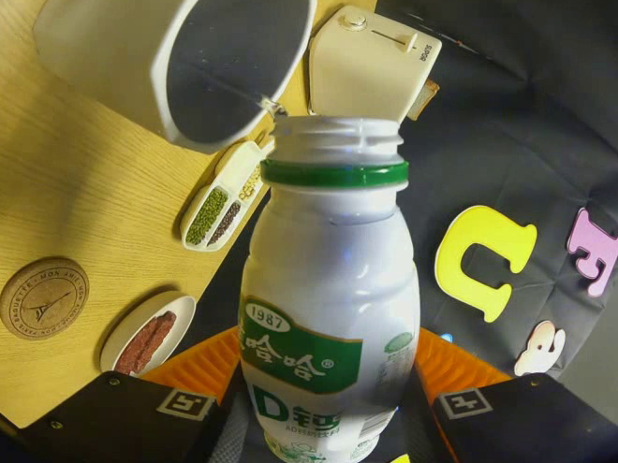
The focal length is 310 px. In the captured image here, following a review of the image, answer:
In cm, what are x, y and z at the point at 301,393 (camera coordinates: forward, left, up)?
(8.5, 0.3, -6.0)

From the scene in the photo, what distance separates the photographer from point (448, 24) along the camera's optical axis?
0.77 meters

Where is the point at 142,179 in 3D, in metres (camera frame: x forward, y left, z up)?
(0.273, 0.168, 0.056)

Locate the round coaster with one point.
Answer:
(43, 298)

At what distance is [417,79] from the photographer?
40.4 cm

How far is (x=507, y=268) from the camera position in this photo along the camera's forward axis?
80.3 cm

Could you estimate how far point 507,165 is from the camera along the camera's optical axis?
0.82 metres

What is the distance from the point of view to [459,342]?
77.7cm

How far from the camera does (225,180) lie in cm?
41.1

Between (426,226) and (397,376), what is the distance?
2.486ft

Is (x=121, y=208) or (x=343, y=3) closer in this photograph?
(x=121, y=208)

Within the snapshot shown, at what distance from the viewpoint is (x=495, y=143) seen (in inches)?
32.28

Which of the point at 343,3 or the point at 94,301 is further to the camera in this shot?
the point at 343,3

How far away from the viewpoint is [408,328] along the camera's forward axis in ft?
0.28

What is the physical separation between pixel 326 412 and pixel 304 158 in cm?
9.2

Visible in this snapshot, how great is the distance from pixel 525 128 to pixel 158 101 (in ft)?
3.82

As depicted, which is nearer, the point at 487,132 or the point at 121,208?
the point at 121,208

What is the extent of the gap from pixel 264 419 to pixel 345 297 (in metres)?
0.08
